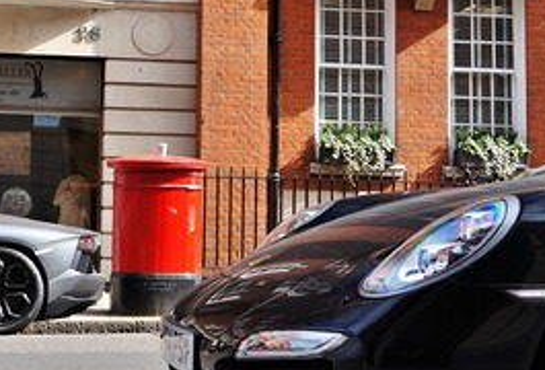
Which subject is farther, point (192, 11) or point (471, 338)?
point (192, 11)

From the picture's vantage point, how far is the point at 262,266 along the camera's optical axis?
13.2 feet

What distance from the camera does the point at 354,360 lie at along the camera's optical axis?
3216 millimetres

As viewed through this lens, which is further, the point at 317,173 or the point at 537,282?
the point at 317,173

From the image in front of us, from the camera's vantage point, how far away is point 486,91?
16784 mm

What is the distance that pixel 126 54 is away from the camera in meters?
15.5

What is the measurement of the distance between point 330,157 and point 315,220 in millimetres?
10696

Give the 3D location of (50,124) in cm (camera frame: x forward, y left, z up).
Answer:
(1548, 301, 82)

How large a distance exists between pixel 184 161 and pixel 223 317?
802cm

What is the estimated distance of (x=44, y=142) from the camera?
50.7ft

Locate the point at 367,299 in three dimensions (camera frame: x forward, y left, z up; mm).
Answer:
(3294, -260, -317)

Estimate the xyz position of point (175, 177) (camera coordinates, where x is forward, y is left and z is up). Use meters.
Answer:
(11.62, 0.97, 0.07)

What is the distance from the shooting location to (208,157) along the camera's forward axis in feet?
50.4

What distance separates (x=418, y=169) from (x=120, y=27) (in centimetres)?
456

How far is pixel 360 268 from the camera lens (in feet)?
11.3

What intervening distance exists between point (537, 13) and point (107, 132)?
21.0 feet

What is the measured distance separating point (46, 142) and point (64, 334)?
5254 millimetres

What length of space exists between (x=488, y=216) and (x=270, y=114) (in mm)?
12515

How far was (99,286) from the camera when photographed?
10.7 meters

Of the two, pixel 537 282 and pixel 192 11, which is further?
pixel 192 11

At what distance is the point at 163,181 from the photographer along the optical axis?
11573 millimetres
